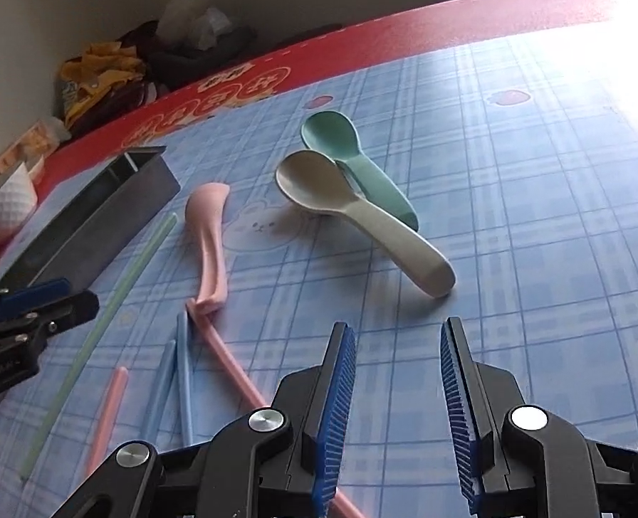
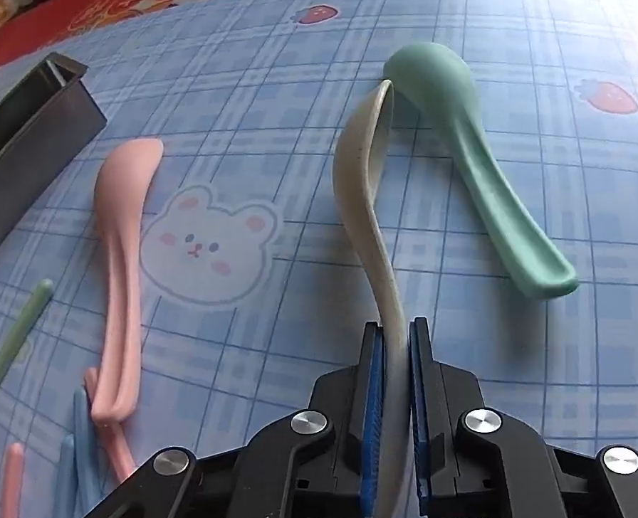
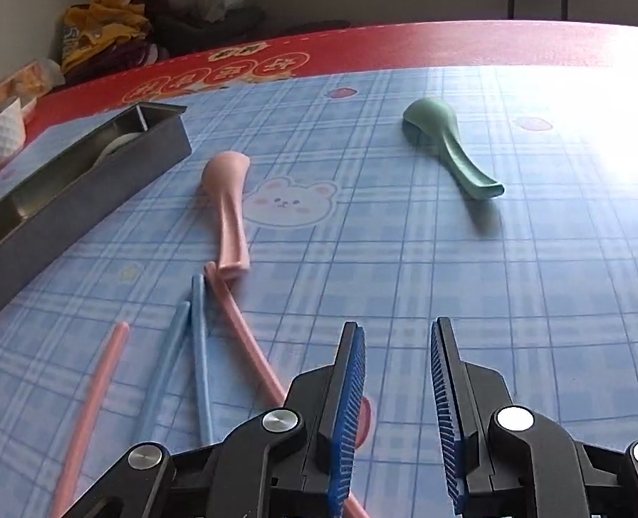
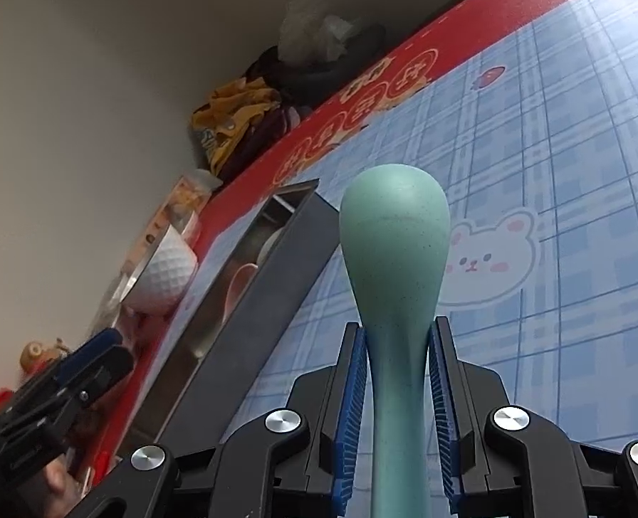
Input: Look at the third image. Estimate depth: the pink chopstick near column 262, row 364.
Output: The pink chopstick near column 262, row 364 sits 17.8 cm from the camera.
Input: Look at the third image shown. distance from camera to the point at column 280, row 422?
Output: The camera's distance to the point at column 280, row 422 comes out to 8.1 cm.
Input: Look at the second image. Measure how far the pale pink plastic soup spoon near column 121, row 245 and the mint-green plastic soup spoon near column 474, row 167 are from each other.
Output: As the crow flies, the pale pink plastic soup spoon near column 121, row 245 to the mint-green plastic soup spoon near column 474, row 167 is 14.2 cm.
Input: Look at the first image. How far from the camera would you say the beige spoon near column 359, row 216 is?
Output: The beige spoon near column 359, row 216 lies at roughly 20.8 cm from the camera.
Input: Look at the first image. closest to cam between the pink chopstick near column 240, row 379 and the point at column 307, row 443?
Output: Depth-wise, of the pink chopstick near column 240, row 379 and the point at column 307, row 443, the nearer is the point at column 307, row 443.
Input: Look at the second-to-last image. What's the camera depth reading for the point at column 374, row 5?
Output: The range from the camera to the point at column 374, row 5 is 115.4 cm.
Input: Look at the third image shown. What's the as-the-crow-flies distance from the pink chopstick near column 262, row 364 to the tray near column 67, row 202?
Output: In the real scene, the pink chopstick near column 262, row 364 and the tray near column 67, row 202 are separated by 21.0 cm, point to point.
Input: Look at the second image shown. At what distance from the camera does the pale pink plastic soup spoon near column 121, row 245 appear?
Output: In camera coordinates, the pale pink plastic soup spoon near column 121, row 245 has a depth of 16.9 cm.
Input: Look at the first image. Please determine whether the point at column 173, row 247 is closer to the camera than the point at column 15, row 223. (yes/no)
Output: Yes
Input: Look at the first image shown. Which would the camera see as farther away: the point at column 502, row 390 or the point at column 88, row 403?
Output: From the camera's viewpoint, the farther of the point at column 502, row 390 and the point at column 88, row 403 is the point at column 88, row 403.
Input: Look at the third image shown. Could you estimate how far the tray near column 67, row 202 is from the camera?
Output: Along the camera's viewing axis, the tray near column 67, row 202 is 28.3 cm out.
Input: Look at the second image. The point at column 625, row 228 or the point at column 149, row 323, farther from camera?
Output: Out of the point at column 625, row 228 and the point at column 149, row 323, the one further from the camera is the point at column 149, row 323.
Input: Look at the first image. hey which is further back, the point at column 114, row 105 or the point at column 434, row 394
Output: Of the point at column 114, row 105 and the point at column 434, row 394, the one sitting further away is the point at column 114, row 105.
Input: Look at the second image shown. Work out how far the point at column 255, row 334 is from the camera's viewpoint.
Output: From where the picture was taken, the point at column 255, row 334 is about 14.4 cm away.
